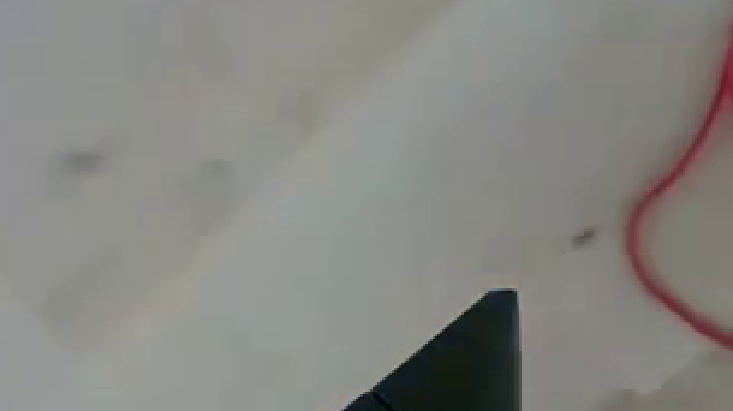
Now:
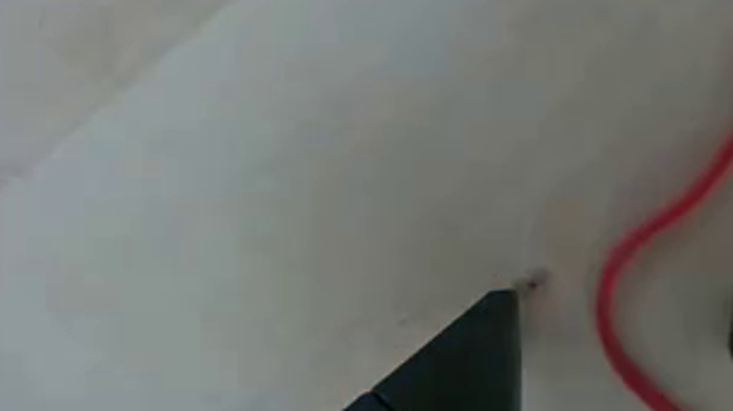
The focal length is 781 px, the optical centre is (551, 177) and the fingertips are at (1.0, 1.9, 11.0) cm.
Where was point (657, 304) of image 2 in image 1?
[667, 243]
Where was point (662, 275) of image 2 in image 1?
[667, 223]
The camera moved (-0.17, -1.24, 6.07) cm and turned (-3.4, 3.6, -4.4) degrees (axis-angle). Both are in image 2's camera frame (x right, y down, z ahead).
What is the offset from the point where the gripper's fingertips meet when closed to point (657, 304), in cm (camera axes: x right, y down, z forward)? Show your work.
In image 1: (667, 243)
Lens distortion: small
Without the rotation = (667, 243) rotated by (3.4, -3.6, 4.4) degrees = (613, 203)
Parallax in y = 203 - 304 = -101 px
Pixels from centre = 203 - 177 = 26 px
Depth = (focal length * move down - pixels from centre * move ahead) / parallax = (781 * (-1.24) - 26 * 6.07) / (-101) = (-968.44 - 157.82) / (-101) = -1126.26 / (-101) = 11.2 cm
Right of the camera = (x - centre x) * depth / focal length = (657 - 551) * 11.2 / 781 = 1.5 cm
Down from the camera = (y - centre y) * depth / focal length = (304 - 177) * 11.2 / 781 = 1.8 cm
Offset = (right, down, depth) - fingertips = (1.5, 1.8, 11.2) - (1.0, 1.9, 11.0) = (0.5, -0.1, 0.2) cm
Would the fingertips close on that exact spot? yes
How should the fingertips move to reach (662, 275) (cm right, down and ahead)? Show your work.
In image 1: (667, 223)
Lens distortion: small
Without the rotation = (667, 223) rotated by (3.4, -3.6, 4.4) degrees = (615, 183)
Parallax in y = 183 - 275 = -92 px
Pixels from centre = 183 - 177 = 6 px
Depth = (focal length * move down - pixels from centre * move ahead) / parallax = (781 * (-1.24) - 6 * 6.07) / (-92) = (-968.44 - 36.42) / (-92) = -1004.86 / (-92) = 10.9 cm
Right of the camera = (x - centre x) * depth / focal length = (662 - 551) * 10.9 / 781 = 1.5 cm
Down from the camera = (y - centre y) * depth / focal length = (275 - 177) * 10.9 / 781 = 1.4 cm
Offset = (right, down, depth) - fingertips = (1.5, 1.4, 10.9) - (1.0, 1.9, 11.0) = (0.5, -0.5, -0.1) cm
Would the fingertips close on that exact spot? yes
